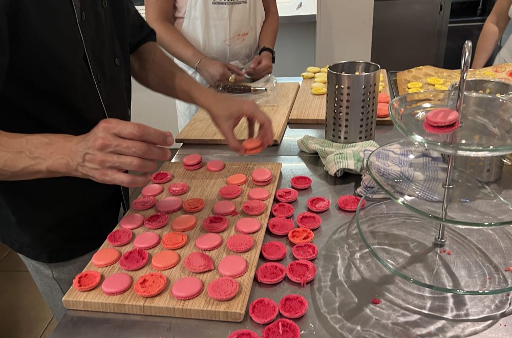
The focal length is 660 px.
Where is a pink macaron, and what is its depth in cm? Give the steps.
Location: (187, 288)
Opposite edges: (171, 293), (202, 283)
Span in pixels = sqrt((202 - 171)**2 + (293 - 283)**2) = 33 px
Physical span ~ 4.9 cm
Distance = focal length * physical span / span in pixels = 660 * 4.9 / 33 = 98.0 cm
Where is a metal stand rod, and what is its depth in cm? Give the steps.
Location: (452, 158)
Opposite edges: (440, 246), (467, 41)
Span in pixels = sqrt((467 - 440)**2 + (246 - 41)**2) = 207 px
Physical span ~ 31.5 cm
Distance = focal length * physical span / span in pixels = 660 * 31.5 / 207 = 100.4 cm
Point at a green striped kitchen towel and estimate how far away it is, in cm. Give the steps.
Location: (338, 153)
Opposite edges: (297, 144), (363, 160)
Span in pixels = sqrt((363 - 297)**2 + (160 - 144)**2) = 68 px
Physical span ~ 13.5 cm
Distance = focal length * physical span / span in pixels = 660 * 13.5 / 68 = 131.0 cm
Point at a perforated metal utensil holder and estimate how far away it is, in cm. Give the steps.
Location: (352, 102)
Opposite edges: (347, 143), (356, 61)
Span in pixels = sqrt((356 - 347)**2 + (143 - 61)**2) = 82 px
Physical span ~ 16.9 cm
Distance = focal length * physical span / span in pixels = 660 * 16.9 / 82 = 136.0 cm
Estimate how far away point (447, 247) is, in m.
1.066
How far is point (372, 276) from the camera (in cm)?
102.6
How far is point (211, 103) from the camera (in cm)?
119.4
